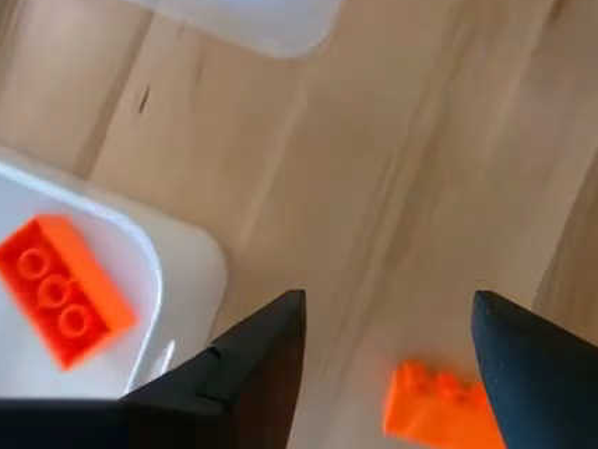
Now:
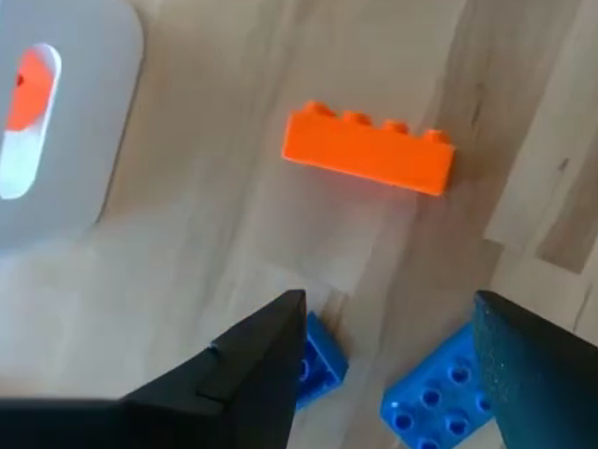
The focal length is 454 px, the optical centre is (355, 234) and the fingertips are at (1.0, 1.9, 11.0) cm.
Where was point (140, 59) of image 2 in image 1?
[226, 290]
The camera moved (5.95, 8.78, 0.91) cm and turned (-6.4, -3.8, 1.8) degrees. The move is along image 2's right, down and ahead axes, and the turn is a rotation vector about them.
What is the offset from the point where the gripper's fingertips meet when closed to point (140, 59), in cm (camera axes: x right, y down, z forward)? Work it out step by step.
Match in image 1: (226, 290)
Lens distortion: small
Corrected for the turn = (226, 290) rotated by (6.4, 3.8, -1.8) degrees = (260, 242)
Parallax in y = 242 − 59 = 183 px
Pixels from centre = 242 − 234 = 8 px
Depth = (focal length × move down − pixels from centre × move ahead) / parallax = (454 × 8.78 − 8 × 0.91) / 183 = (3986.12 − 7.28) / 183 = 3978.84 / 183 = 21.7 cm
Right of the camera ≈ -10.4 cm
Down from the camera ≈ -8.5 cm
From the fingertips = (right, down, depth) − fingertips = (-10.4, -8.5, 21.7) − (1.0, 1.9, 11.0) = (-11.4, -10.4, 10.7) cm
Between the fingers? no
